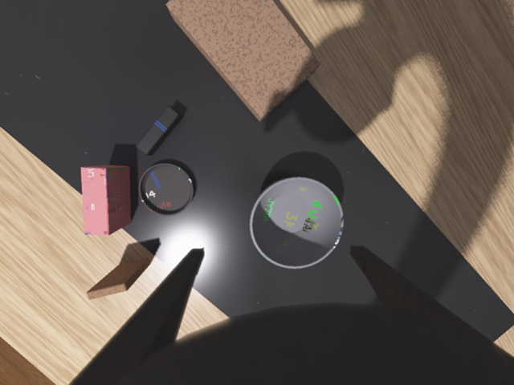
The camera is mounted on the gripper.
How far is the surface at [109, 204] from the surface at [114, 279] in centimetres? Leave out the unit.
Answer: 7.6
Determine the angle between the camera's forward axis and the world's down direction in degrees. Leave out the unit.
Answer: 10
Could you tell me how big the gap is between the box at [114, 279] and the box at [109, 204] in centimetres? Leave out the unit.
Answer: 4.5
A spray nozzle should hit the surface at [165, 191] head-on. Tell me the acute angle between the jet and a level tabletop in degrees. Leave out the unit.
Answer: 90
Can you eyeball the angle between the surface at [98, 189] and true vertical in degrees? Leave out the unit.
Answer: 90
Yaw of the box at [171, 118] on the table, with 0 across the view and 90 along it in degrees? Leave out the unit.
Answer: 49
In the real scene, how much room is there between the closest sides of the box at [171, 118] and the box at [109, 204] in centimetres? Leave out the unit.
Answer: 2.5
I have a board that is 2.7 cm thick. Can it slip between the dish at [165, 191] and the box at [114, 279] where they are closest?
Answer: Yes.
